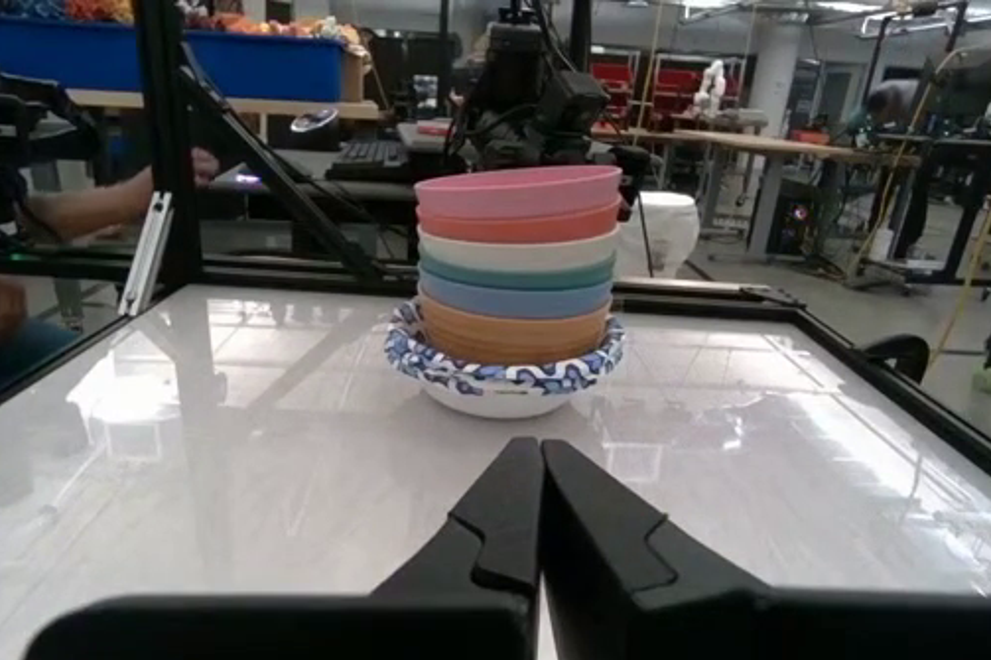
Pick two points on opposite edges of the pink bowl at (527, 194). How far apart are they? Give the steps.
Real size ≈ 14.5 cm
Edge pixels: (419, 200), (617, 187)
Size in pixels = √((617 - 419)² + (200 - 187)²) = 198 px
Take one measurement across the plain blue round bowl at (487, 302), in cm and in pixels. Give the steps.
Real size ≈ 14.3 cm
Edge pixels: (423, 290), (606, 302)
Size in pixels = √((606 - 423)² + (302 - 290)²) = 183 px
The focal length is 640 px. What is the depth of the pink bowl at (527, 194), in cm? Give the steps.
Depth = focal length · real size / size in pixels = 640 · 14.5 / 198 = 46.9 cm
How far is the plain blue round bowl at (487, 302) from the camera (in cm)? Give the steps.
Depth = focal length · real size / size in pixels = 640 · 14.3 / 183 = 50.0 cm
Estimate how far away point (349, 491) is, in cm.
41.2
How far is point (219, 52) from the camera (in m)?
1.692
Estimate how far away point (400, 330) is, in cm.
53.4
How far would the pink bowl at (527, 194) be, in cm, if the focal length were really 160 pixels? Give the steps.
Depth = focal length · real size / size in pixels = 160 · 14.5 / 198 = 11.7 cm
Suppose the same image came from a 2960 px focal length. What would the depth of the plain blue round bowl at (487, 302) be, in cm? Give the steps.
Depth = focal length · real size / size in pixels = 2960 · 14.3 / 183 = 231.3 cm
